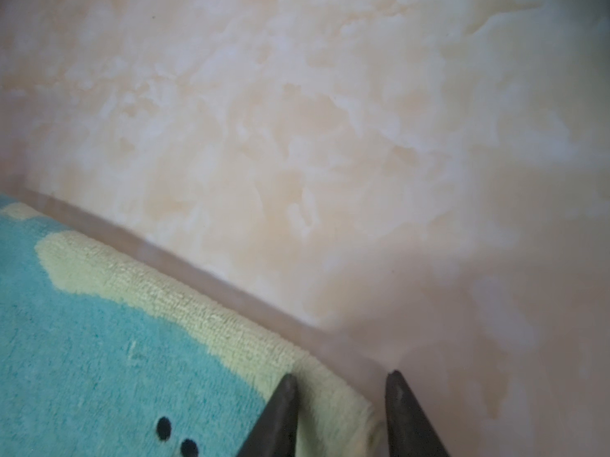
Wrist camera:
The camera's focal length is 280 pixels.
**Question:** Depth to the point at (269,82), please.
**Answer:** around 0.13m

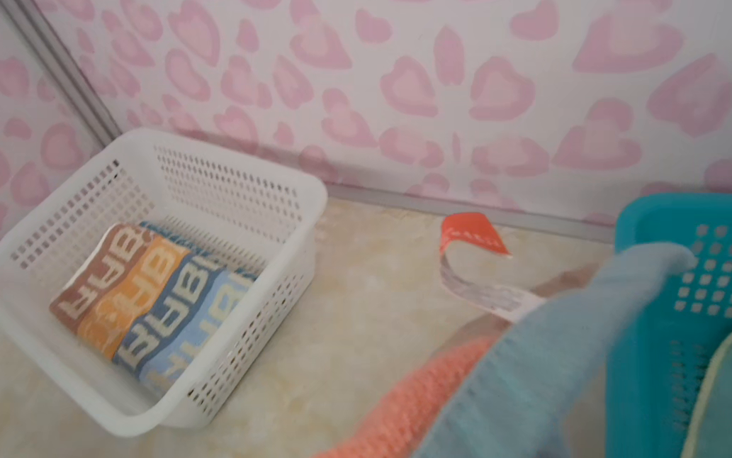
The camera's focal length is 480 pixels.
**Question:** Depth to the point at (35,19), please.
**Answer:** around 0.64m

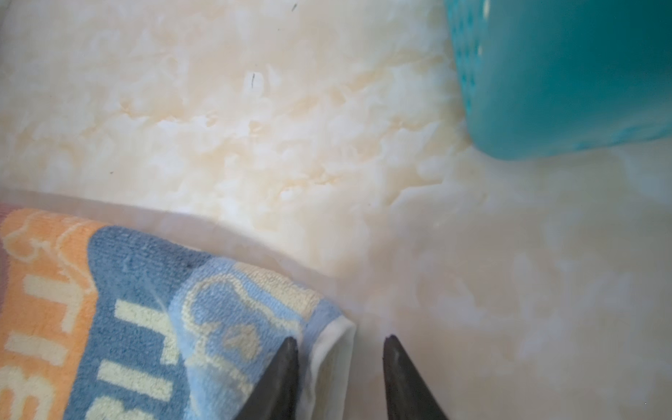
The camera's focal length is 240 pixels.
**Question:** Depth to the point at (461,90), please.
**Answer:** around 0.11m

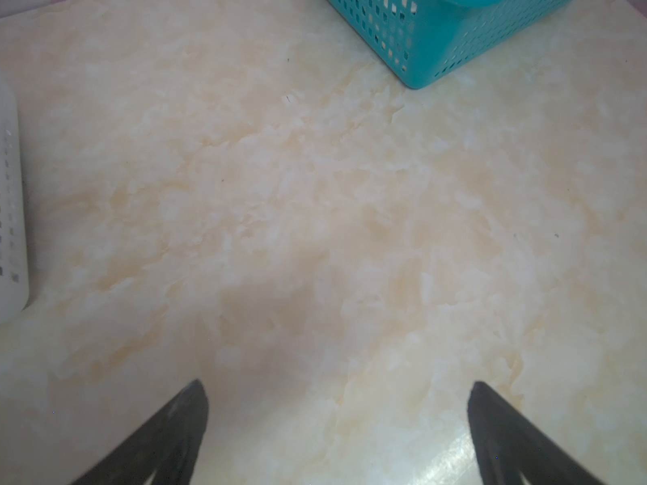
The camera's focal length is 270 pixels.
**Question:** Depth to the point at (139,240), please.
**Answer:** around 0.22m

